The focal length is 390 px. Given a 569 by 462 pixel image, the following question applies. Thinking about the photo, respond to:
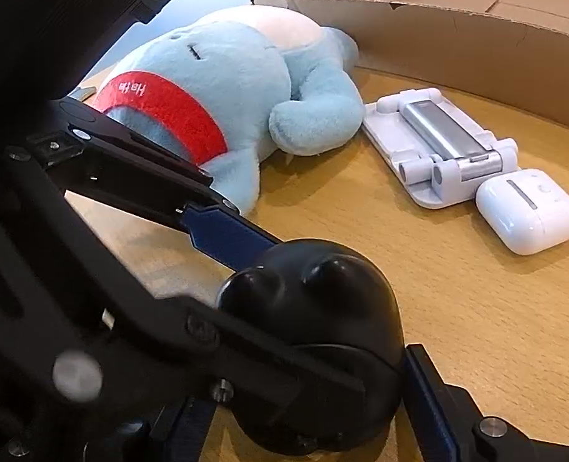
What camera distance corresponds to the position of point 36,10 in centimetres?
7.5

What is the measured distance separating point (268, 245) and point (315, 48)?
0.151 meters

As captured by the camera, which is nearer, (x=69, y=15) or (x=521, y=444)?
(x=521, y=444)

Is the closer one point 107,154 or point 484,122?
point 107,154

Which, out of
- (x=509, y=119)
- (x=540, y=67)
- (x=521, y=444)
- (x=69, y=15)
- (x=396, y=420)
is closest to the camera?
(x=521, y=444)

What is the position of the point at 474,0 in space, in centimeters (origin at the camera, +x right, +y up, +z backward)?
(20.1, 25.4, -32.8)

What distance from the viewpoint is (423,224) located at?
0.573 ft

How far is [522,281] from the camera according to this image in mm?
138

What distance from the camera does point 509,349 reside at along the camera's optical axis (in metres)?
0.120

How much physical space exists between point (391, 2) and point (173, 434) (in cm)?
27.7

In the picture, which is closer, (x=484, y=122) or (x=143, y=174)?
(x=143, y=174)

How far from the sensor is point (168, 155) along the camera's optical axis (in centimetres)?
14.7

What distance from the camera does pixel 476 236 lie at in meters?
0.161

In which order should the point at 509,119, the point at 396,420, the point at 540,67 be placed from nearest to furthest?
1. the point at 396,420
2. the point at 540,67
3. the point at 509,119

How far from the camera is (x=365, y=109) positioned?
0.755ft

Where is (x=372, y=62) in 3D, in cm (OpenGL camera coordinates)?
(7.4, 14.6, -30.4)

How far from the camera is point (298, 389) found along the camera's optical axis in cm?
7.9

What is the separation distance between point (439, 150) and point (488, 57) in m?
0.102

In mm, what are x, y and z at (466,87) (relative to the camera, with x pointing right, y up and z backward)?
(135, 109, -252)

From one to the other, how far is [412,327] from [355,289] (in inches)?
2.29

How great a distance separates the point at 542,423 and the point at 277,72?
0.214 m

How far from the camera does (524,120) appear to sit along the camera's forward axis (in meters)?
0.218

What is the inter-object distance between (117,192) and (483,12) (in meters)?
0.379
